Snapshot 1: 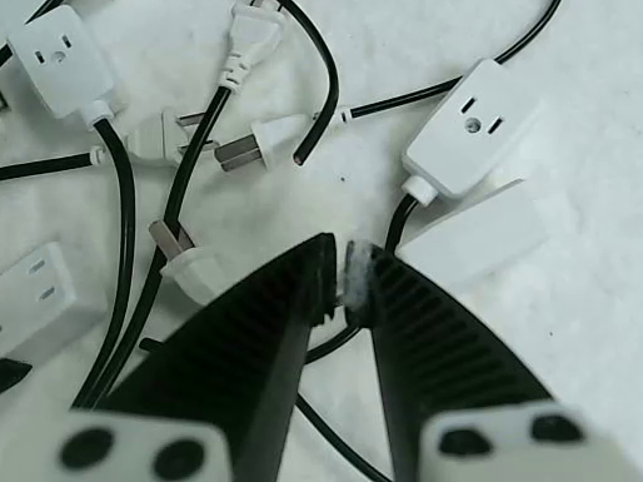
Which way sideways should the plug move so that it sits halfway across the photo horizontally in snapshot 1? left
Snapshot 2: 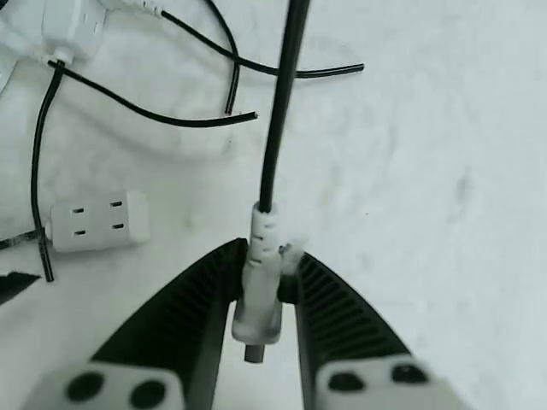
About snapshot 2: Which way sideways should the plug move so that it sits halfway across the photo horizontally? right
